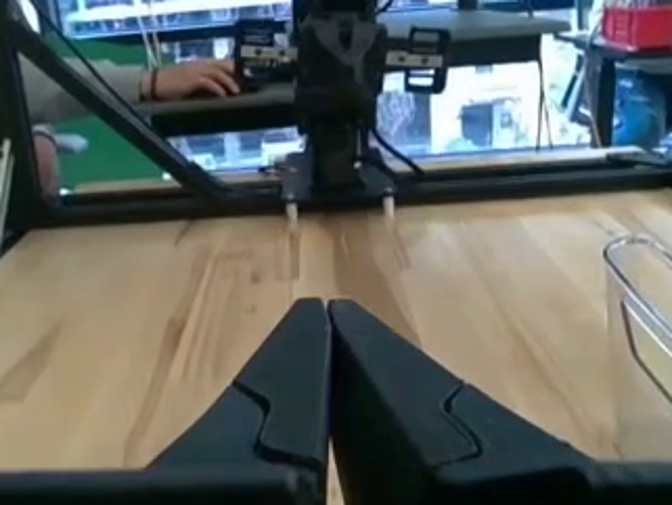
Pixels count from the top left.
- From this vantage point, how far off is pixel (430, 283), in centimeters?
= 58.4
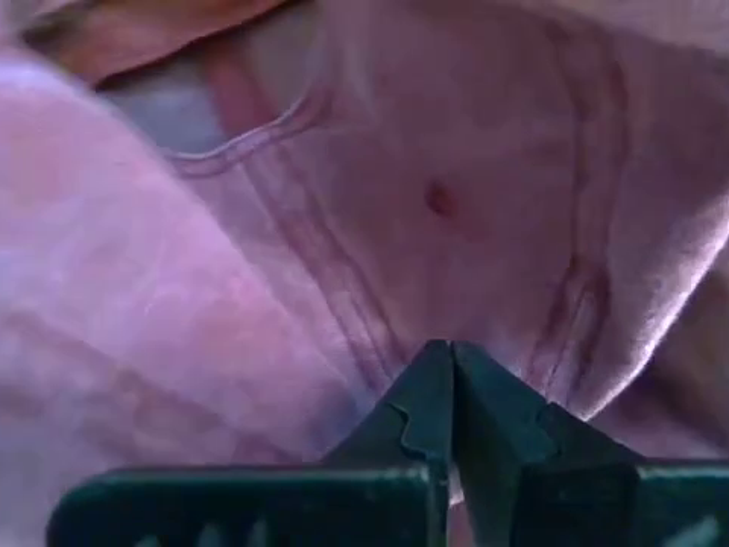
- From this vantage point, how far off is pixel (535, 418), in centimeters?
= 6.7
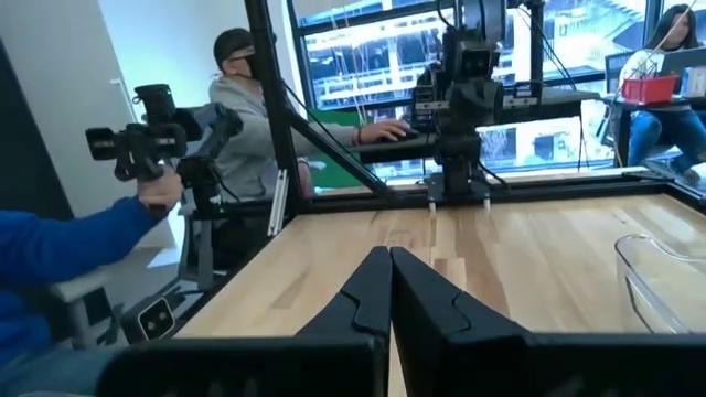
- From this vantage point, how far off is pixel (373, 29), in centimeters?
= 320.8
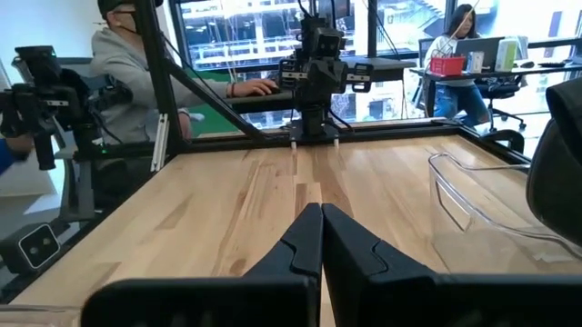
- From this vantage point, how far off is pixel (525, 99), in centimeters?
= 342.5
